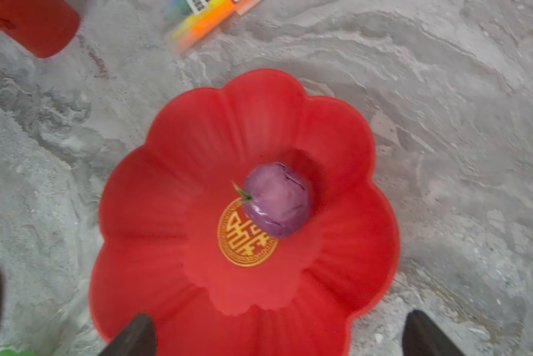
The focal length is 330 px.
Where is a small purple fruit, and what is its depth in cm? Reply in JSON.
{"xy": [277, 202], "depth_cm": 25.6}
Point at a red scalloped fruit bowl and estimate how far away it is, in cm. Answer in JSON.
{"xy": [254, 326], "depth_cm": 26.6}
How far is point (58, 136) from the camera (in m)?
0.440
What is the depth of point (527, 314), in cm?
22.9
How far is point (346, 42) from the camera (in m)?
0.366
